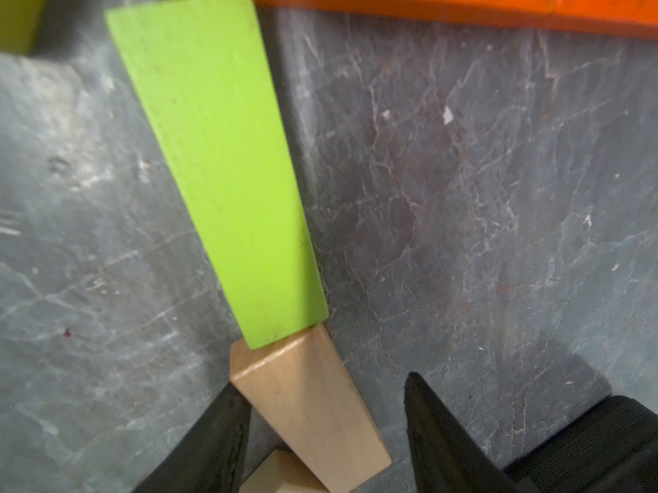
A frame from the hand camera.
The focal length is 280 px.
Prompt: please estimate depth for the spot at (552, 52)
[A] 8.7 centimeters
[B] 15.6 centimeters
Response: A

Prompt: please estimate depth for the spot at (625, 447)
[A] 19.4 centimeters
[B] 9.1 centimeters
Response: A

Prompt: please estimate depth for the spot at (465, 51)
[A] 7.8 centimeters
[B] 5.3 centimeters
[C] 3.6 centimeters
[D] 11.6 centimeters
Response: A

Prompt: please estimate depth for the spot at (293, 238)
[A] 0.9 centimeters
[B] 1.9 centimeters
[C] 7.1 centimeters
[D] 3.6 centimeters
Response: C

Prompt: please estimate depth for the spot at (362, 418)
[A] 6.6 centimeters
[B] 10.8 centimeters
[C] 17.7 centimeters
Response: B

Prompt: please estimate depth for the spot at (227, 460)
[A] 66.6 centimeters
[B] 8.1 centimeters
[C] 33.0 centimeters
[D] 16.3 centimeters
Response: B

